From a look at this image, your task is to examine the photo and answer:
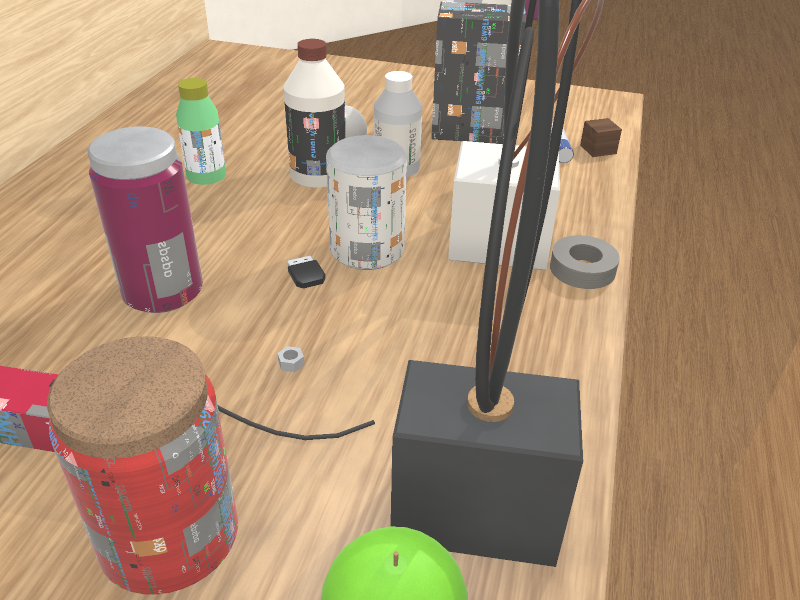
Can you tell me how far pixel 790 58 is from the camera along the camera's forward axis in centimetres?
340.6

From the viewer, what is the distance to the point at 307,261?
73.2 cm

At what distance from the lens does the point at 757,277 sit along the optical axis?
2.086m

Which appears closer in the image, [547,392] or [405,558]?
[405,558]

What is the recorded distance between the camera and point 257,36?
324.1cm

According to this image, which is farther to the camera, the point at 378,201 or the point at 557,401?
the point at 378,201

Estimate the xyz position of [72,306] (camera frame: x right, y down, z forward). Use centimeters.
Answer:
(-29.5, 0.6, 68.4)

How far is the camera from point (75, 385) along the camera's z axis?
1.348 feet

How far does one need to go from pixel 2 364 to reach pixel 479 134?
59.5cm

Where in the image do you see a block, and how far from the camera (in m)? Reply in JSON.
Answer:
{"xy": [600, 137], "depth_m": 0.917}

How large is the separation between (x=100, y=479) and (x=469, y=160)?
1.499 ft

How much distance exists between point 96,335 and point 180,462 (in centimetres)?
29.3

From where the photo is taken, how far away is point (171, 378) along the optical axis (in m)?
0.417

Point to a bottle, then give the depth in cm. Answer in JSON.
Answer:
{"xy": [313, 113], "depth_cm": 80.5}

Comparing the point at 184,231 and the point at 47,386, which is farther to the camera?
the point at 184,231

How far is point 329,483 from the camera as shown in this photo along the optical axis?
1.759 ft

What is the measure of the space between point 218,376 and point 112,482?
0.740 feet

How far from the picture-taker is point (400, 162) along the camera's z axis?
0.684m

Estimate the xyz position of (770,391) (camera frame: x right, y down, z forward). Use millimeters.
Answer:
(846, 209, 1737)
